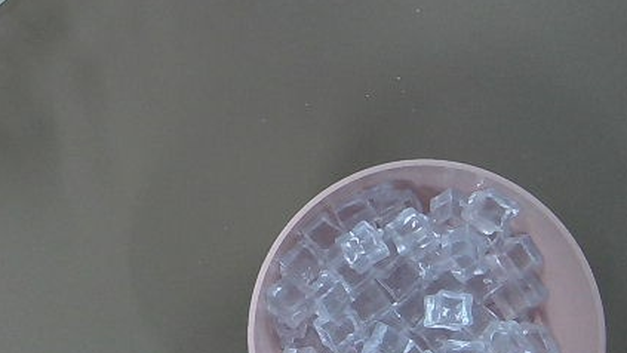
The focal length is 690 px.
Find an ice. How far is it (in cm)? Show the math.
Location: (446, 307)
Endpoints: (425, 309), (471, 312)
Apparent size = √((471 - 425)² + (312 - 309)²) = 46 px
Actual size ≈ 2.8 cm
Depth = focal length × actual size / apparent size = 690 × 2.8 / 46 = 42.0 cm
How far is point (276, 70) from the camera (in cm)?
48.4
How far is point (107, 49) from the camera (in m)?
0.488
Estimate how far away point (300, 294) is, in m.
0.421
